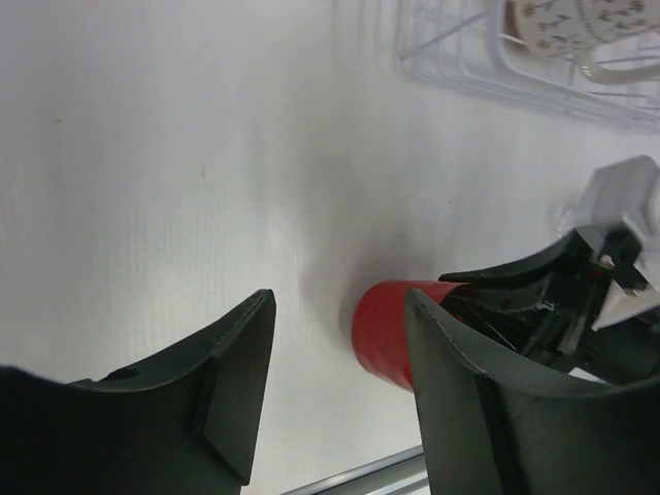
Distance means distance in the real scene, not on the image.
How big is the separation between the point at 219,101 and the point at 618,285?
263 millimetres

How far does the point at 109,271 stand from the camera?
0.856ft

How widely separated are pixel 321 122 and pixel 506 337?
20.4 centimetres

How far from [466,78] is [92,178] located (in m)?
0.317

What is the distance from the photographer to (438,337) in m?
0.097

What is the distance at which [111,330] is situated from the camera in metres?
0.267

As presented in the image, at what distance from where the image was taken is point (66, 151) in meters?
0.240

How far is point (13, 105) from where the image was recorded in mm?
225

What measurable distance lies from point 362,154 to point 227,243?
131mm

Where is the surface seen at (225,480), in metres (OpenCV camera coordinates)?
(-0.025, 0.052, 0.090)

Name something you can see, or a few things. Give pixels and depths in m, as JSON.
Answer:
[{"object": "mug", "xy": [384, 330], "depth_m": 0.306}]

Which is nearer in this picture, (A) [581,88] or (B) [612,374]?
(B) [612,374]

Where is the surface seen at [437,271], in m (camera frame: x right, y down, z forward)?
(0.099, 0.023, 0.389)

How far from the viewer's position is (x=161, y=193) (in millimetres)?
267

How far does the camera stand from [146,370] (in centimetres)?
7.5

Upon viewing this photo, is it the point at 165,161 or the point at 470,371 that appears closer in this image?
the point at 470,371

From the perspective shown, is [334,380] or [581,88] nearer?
[334,380]

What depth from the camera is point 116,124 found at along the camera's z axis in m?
0.249
